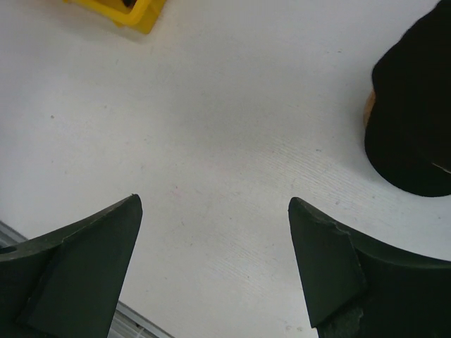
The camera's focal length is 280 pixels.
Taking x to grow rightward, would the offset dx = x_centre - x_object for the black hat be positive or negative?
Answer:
negative
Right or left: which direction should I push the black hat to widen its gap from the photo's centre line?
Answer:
right
